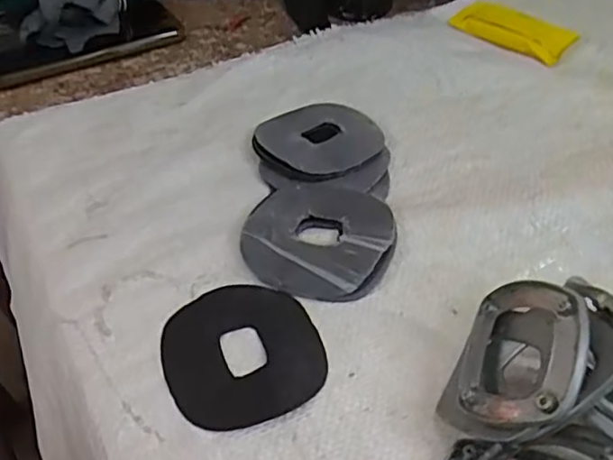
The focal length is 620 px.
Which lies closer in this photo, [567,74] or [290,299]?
[290,299]

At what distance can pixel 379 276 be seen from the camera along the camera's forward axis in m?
0.34

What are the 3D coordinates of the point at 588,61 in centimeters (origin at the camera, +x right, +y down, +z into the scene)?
(23.0, -13.7, 50.9)

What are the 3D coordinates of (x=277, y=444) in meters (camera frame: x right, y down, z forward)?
(-0.013, 0.095, 0.277)

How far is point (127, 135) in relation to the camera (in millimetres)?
443

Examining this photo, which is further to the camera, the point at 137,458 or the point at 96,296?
the point at 96,296

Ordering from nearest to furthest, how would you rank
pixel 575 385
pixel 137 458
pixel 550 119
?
pixel 575 385 → pixel 137 458 → pixel 550 119

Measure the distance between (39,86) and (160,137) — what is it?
0.12 m

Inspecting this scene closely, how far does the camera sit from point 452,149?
0.43m

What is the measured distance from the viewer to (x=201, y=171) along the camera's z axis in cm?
41.7

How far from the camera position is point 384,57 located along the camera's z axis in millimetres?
517

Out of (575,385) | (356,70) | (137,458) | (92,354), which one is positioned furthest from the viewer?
(356,70)

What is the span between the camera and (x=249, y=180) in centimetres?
40.3

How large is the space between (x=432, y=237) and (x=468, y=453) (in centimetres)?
13.3

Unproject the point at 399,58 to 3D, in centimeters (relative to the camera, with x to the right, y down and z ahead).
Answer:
(7.7, -14.2, 51.6)

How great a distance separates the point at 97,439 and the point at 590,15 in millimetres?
503

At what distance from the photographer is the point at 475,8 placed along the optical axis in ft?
1.83

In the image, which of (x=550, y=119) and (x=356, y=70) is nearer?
(x=550, y=119)

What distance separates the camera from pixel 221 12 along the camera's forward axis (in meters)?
0.62

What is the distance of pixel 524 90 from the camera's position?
18.93 inches

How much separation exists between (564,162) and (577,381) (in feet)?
0.69

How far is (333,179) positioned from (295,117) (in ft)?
0.26

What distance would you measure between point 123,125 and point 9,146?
0.08m
